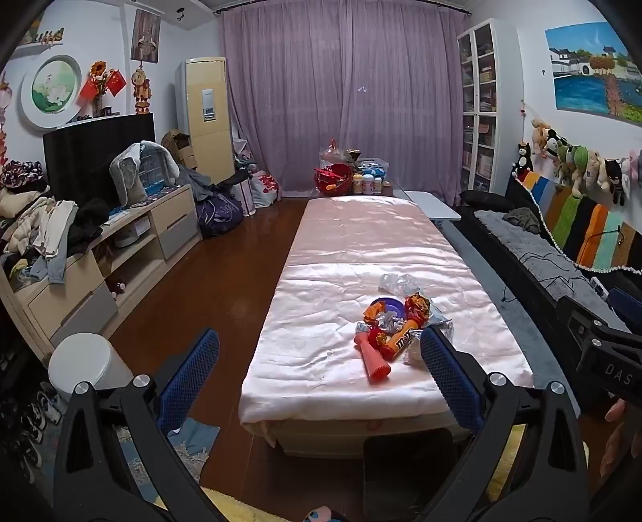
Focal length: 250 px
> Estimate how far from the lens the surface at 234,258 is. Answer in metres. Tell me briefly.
Relative to the camera, the surface at 234,258 sits at a depth of 1.570 metres.
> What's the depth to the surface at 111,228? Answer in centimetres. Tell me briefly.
The camera is separated from the surface at 111,228 by 95.1 centimetres.
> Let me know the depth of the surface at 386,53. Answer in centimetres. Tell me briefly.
The surface at 386,53 is at a depth of 180.4 centimetres.
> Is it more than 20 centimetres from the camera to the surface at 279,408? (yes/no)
yes
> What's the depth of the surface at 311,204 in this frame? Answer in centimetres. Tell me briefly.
The camera is separated from the surface at 311,204 by 115.3 centimetres.
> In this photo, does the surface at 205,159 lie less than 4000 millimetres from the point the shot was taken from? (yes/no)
yes
